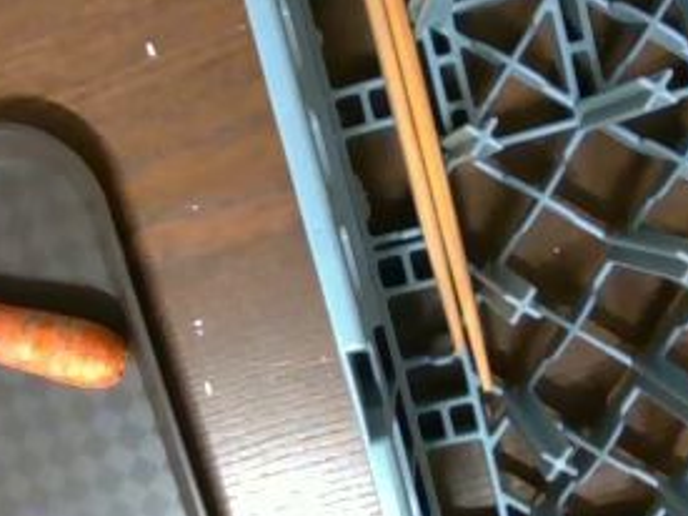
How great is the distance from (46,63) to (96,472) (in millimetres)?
185

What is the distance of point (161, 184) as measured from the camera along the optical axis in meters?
0.355

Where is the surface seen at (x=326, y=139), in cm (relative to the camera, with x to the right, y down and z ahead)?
(-0.7, -4.0, 28.0)

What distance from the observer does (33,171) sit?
0.355 m

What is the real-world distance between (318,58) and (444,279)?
0.099 m

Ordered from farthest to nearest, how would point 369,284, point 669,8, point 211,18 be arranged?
point 211,18 > point 669,8 > point 369,284

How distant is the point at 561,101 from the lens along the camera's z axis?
12.82 inches

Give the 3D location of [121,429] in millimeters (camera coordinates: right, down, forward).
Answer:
(-103, 79, 362)

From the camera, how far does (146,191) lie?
0.356 meters

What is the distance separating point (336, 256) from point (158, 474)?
0.171 m

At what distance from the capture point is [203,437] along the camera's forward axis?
363mm

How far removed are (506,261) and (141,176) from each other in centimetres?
16.1

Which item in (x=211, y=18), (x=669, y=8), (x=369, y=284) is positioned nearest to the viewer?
(x=369, y=284)

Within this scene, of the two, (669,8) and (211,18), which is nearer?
(669,8)

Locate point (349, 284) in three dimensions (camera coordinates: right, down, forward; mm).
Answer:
(1, 9, 254)

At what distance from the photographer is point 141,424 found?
36.2 cm

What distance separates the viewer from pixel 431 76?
330 millimetres

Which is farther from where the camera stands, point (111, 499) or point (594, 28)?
point (111, 499)

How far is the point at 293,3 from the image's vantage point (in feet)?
0.941

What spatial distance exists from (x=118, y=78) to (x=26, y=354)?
126mm

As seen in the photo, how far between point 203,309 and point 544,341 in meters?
0.147

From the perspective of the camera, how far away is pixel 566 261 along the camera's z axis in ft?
1.126
